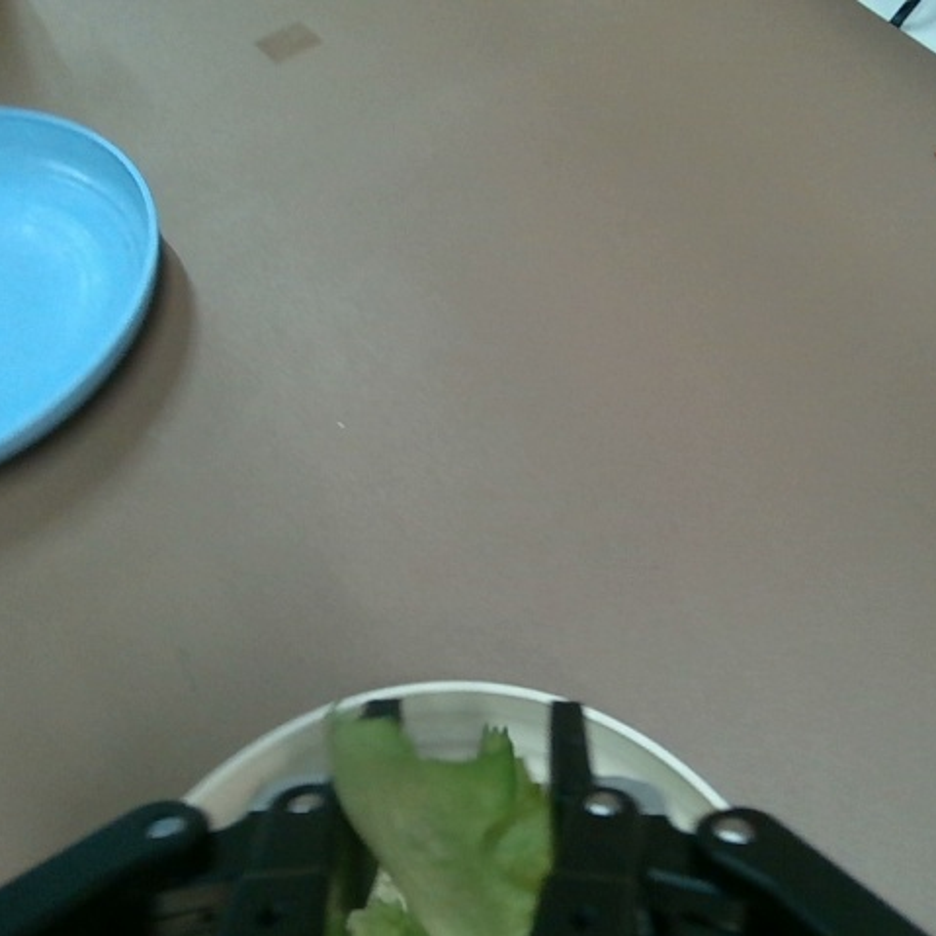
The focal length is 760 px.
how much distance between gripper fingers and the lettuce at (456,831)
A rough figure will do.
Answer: 3 centimeters.
